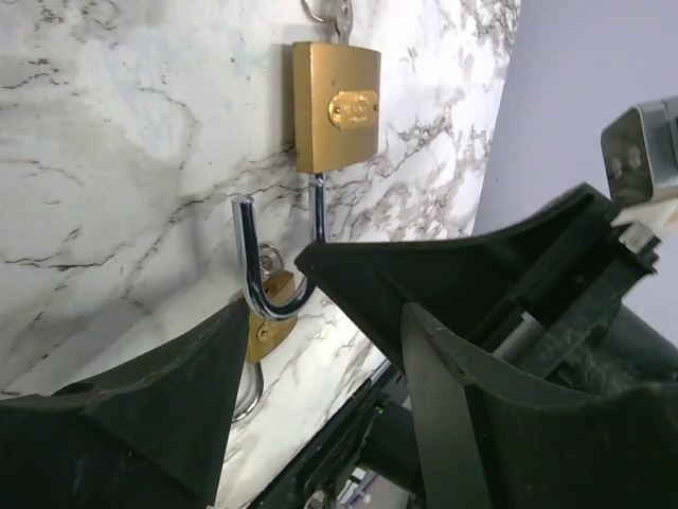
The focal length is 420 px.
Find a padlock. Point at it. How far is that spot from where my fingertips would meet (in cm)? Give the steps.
Where the fingertips would meet: pixel (324, 312), depth ~ 14.9 cm
Padlock: pixel (335, 74), depth ~ 16.8 cm
Forward = object depth - fingertip depth = 16.8 - 14.9 = 1.9 cm
Right of the fingertips ~ 0.4 cm
Down from the fingertips ~ -9.4 cm
Straight-line distance = sqrt(forward**2 + right**2 + down**2) = sqrt(1.9**2 + 0.4**2 + (-9.4)**2) = 9.6 cm
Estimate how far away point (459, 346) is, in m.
0.100
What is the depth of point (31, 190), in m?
0.106
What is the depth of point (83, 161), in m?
0.115
